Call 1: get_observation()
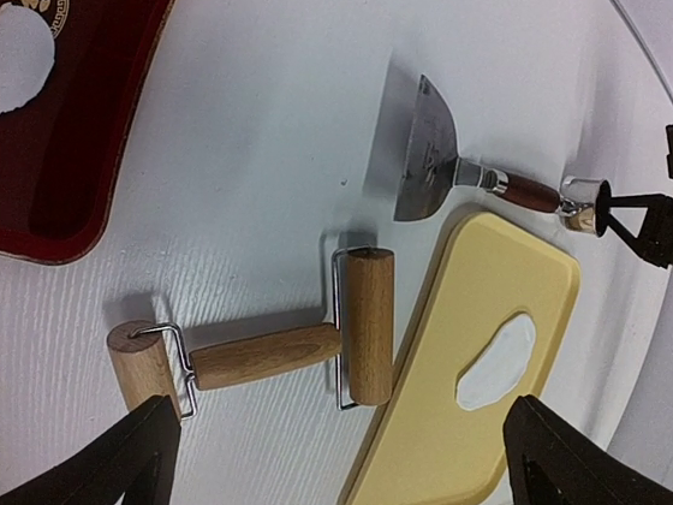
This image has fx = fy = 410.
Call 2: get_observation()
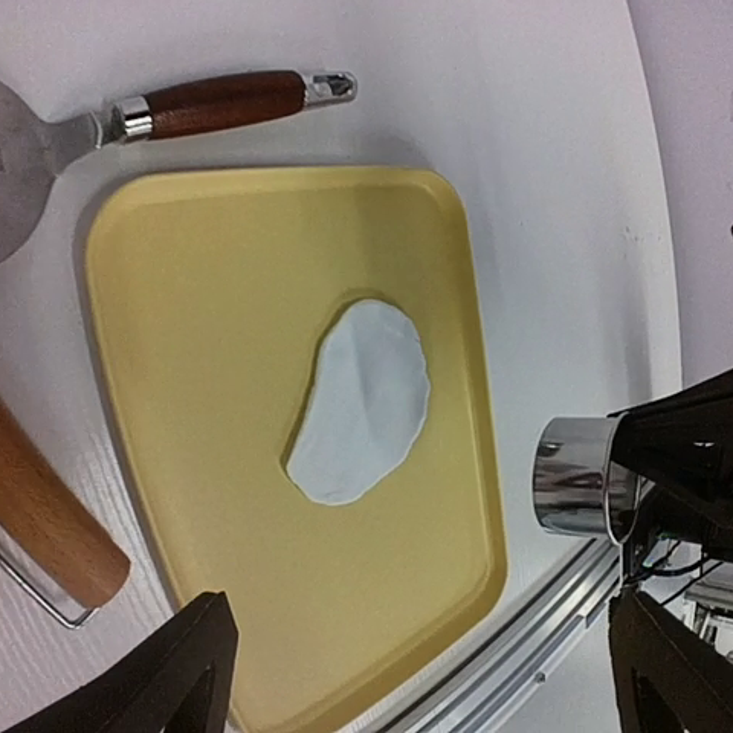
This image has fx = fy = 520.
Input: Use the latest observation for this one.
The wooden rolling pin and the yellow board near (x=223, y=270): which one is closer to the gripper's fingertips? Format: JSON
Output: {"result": "wooden rolling pin"}
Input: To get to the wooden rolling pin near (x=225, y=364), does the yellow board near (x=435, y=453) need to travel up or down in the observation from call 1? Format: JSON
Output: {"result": "up"}
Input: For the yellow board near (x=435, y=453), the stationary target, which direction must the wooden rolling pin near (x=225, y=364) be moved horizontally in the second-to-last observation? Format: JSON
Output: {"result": "right"}
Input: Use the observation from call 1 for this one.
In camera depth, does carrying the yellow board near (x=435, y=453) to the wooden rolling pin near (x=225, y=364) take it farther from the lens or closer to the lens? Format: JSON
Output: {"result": "closer"}
